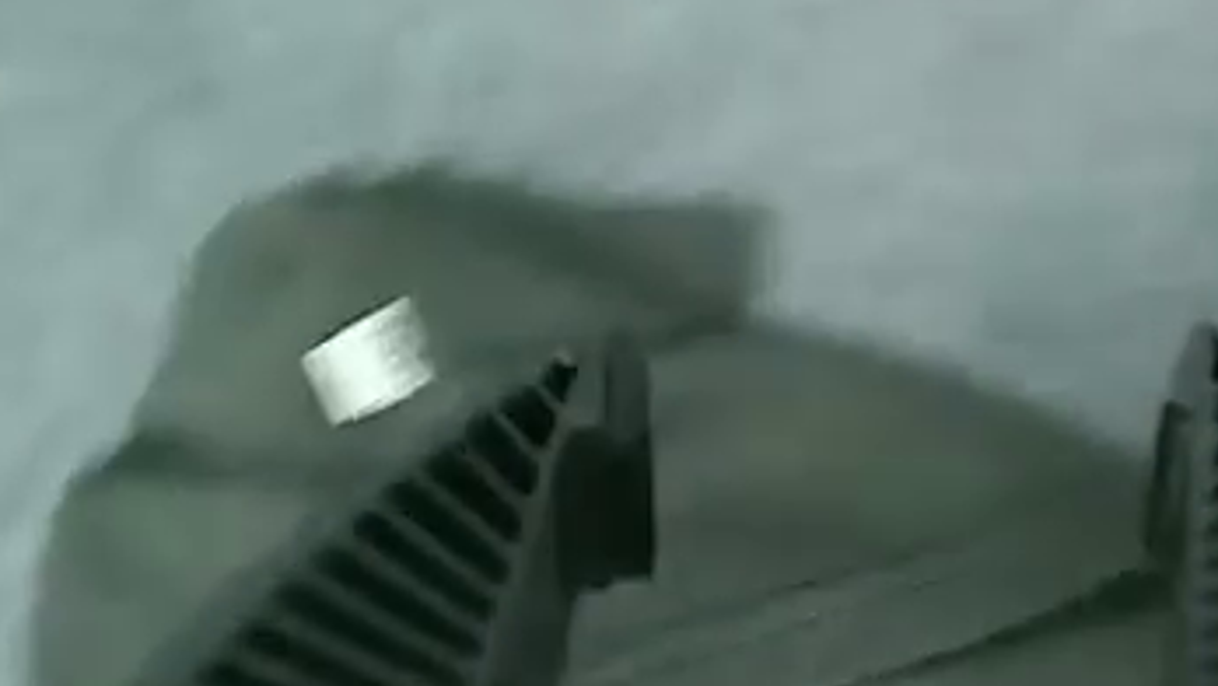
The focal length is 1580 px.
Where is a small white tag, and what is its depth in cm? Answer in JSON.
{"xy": [369, 365], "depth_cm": 30.2}
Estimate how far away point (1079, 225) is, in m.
0.30
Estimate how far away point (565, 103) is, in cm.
32.3
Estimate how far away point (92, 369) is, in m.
0.31
